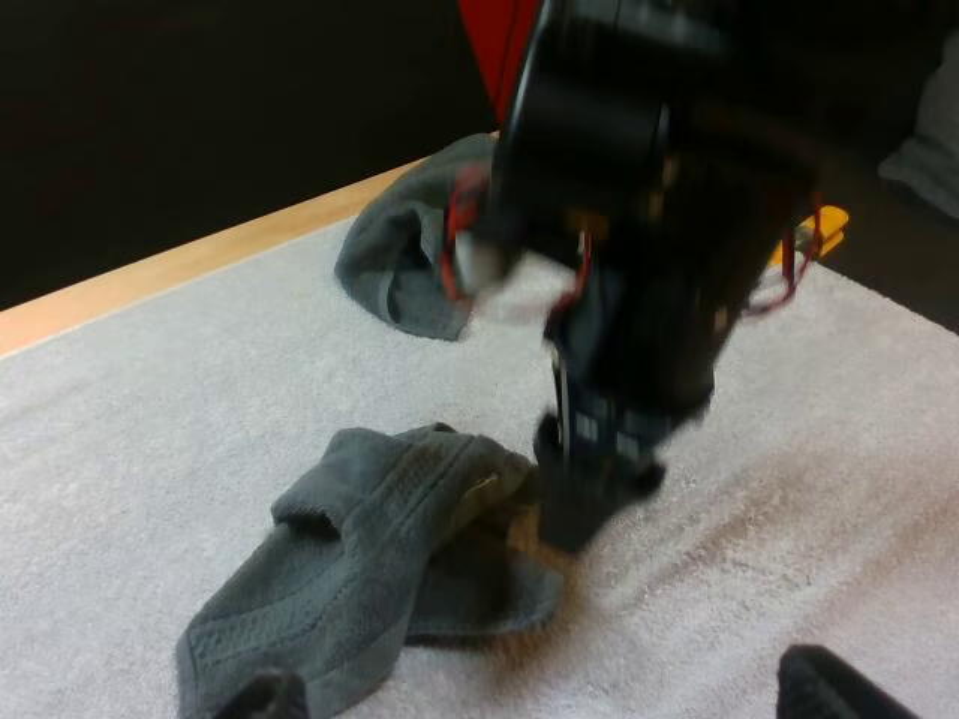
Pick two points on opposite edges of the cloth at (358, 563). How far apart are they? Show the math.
Physical size: about 18.2 cm
Endpoints: (179, 643), (503, 500)
Apparent size = sqrt((503 - 179)^2 + (643 - 500)^2) = 354 px
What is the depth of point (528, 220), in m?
0.315
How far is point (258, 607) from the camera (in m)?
0.423
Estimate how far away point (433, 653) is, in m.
0.480
